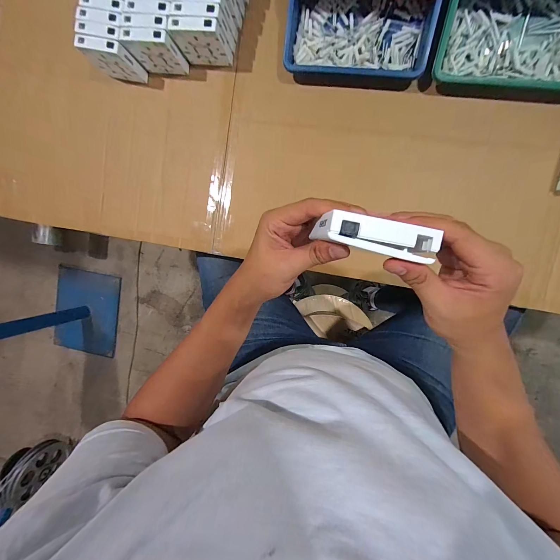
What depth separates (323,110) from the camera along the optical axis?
0.521 meters

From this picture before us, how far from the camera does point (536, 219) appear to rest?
0.472 metres

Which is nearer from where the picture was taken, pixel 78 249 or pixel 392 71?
pixel 392 71

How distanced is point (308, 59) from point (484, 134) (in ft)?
1.112

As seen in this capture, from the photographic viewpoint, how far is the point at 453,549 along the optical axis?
171 mm

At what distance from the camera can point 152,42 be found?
475mm

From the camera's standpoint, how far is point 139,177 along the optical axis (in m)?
0.581

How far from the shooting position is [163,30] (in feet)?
1.513

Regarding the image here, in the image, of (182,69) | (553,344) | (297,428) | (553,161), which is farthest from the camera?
(553,344)

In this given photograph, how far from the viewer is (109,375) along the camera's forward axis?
147.4 cm

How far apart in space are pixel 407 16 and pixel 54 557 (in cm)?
74.9

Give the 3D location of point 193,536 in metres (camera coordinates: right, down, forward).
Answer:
(-0.052, 0.155, 0.164)

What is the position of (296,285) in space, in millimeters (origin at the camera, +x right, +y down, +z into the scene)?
(65, 22, 1079)

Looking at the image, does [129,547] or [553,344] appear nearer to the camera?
[129,547]

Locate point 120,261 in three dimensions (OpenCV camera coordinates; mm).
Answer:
(-828, -96, 1410)

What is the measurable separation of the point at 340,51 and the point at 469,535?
644 millimetres

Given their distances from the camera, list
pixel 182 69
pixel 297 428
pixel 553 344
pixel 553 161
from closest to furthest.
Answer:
pixel 297 428
pixel 553 161
pixel 182 69
pixel 553 344

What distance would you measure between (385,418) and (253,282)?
0.190 metres

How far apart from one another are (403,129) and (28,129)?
2.647 feet

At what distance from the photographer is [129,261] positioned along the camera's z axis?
1.407 metres

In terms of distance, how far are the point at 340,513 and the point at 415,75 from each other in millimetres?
610

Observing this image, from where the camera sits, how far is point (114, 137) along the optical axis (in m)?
0.590
